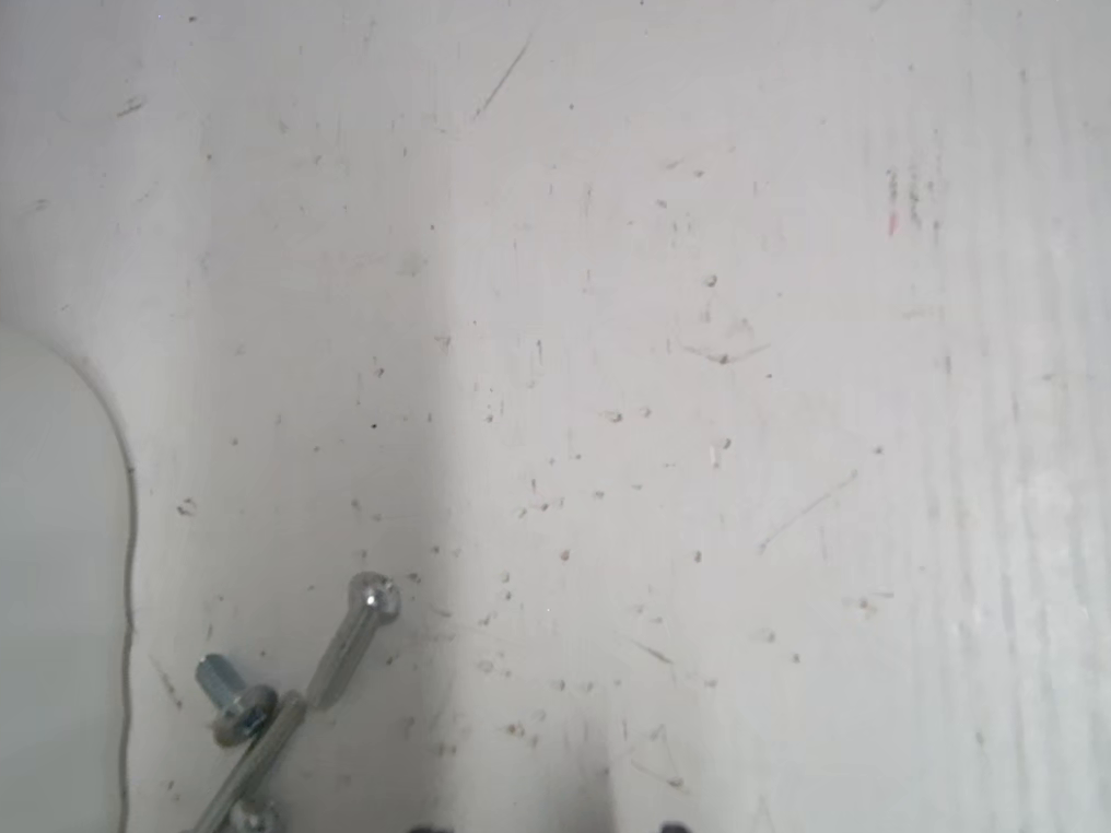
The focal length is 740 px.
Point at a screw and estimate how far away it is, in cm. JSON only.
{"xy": [244, 701], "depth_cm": 13.4}
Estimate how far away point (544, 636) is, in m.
0.131
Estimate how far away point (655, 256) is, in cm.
13.9
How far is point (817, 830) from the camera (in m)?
0.116
